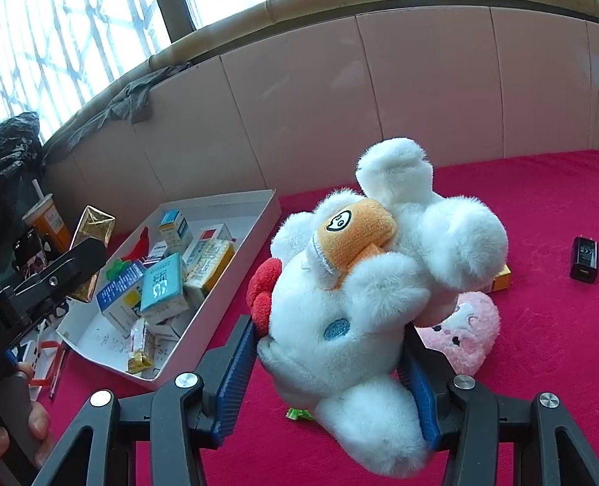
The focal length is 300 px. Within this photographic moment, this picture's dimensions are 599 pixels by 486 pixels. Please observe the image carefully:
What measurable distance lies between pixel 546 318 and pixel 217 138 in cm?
48.8

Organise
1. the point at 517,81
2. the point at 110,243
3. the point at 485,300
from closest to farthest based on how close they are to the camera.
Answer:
the point at 485,300 → the point at 517,81 → the point at 110,243

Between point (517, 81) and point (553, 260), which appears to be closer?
point (553, 260)

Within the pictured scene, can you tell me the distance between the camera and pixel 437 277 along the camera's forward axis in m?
0.079

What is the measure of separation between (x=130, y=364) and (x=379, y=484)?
0.260 metres

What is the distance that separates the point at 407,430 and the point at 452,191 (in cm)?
36.5

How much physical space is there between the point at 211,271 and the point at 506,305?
280 mm

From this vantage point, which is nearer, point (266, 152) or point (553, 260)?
point (553, 260)

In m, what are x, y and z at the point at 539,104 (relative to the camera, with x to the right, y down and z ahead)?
(0.367, -0.223, 0.328)

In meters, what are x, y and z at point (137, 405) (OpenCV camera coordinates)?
(-0.048, 0.046, 0.070)

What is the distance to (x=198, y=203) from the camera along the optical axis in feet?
1.634

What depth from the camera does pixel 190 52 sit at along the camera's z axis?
399 mm

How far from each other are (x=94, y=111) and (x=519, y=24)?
2.411 feet

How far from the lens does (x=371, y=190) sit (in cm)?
10.0

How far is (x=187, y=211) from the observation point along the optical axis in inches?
20.31

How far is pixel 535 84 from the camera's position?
1.022ft

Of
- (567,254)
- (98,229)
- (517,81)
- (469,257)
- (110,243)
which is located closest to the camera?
(469,257)

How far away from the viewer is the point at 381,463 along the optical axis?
0.069 metres

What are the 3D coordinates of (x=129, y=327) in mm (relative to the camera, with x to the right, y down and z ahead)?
(-214, 102, 327)

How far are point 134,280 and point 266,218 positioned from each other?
18.7 cm

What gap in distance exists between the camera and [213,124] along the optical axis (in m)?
0.440

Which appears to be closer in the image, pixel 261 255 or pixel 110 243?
pixel 261 255

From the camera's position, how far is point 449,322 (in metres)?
0.181
